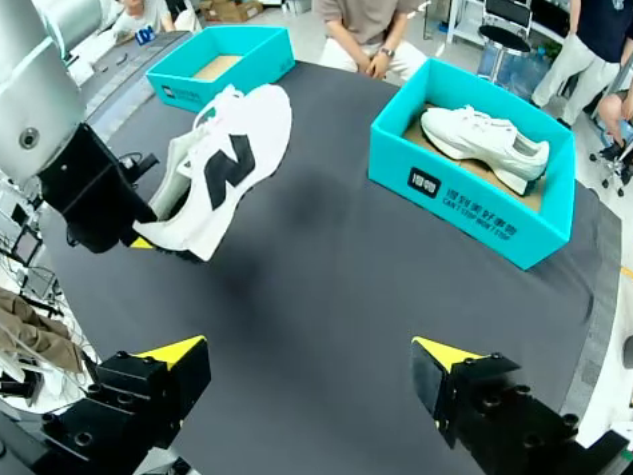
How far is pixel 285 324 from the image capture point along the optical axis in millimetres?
447

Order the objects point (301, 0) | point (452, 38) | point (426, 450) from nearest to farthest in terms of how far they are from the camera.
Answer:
1. point (426, 450)
2. point (452, 38)
3. point (301, 0)

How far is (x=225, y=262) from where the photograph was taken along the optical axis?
508 mm

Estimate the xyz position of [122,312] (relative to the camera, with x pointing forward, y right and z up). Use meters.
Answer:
(0.490, -0.424, -0.164)

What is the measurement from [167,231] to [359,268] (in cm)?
30.8

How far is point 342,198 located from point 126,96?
1144 millimetres

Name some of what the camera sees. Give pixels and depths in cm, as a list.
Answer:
- shoebox (464, 198): 40.8 cm
- white shoe (221, 167): 32.8 cm

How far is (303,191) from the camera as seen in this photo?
54.8 centimetres

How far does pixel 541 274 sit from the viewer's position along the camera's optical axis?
0.414m

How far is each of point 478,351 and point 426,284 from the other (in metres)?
0.152

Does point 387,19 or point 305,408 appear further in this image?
point 387,19

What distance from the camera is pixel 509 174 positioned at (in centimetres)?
47.0

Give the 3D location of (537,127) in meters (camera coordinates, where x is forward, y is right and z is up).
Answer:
(0.441, 0.489, 0.244)

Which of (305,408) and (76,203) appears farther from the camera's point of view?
(305,408)

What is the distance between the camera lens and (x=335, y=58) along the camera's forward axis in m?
1.192

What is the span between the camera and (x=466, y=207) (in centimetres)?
41.8

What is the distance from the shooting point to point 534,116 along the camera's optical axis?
0.428m

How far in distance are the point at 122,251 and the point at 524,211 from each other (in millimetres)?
806
